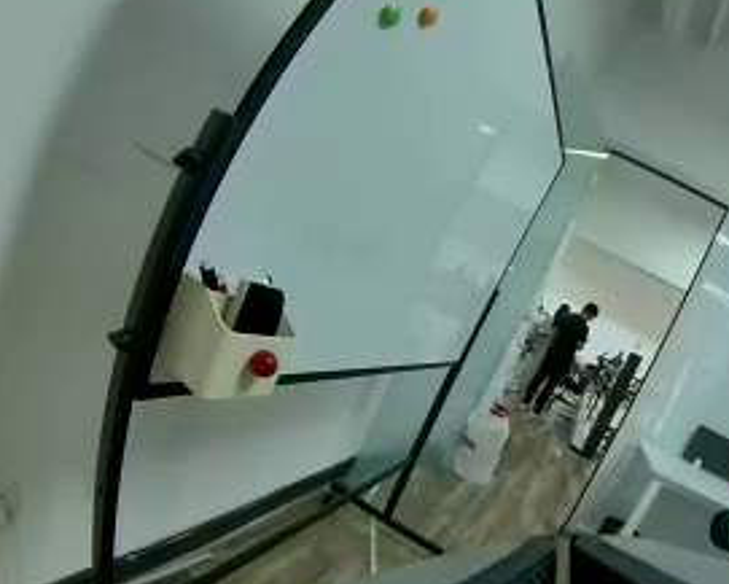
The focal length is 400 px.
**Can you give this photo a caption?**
An office whiteboard beside an open doorway, seen at an angle.

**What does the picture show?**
A tilted view of a black-framed board with a holder attached to it, with a person standing in a room beyond a doorway.

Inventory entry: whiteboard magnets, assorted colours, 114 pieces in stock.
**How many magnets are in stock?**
The entry lists 114 pieces in stock.

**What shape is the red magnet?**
Round, like a button

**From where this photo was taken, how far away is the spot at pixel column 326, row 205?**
0.633 meters

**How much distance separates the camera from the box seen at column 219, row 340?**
0.451 meters

